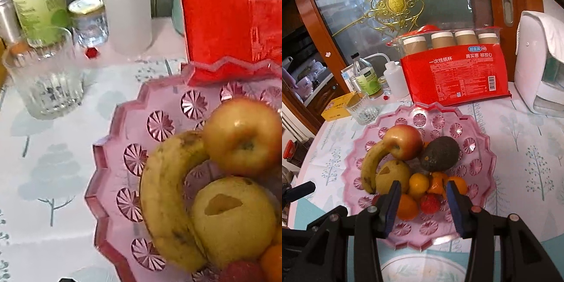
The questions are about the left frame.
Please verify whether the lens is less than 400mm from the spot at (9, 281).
Yes

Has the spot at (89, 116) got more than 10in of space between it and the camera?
Yes

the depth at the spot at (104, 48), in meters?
That's 0.460m.

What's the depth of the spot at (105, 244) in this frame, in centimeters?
Roughly 19.3cm from the viewpoint.

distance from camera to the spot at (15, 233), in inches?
Its depth is about 11.1in.

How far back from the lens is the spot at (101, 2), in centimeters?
Depth: 42.8cm.

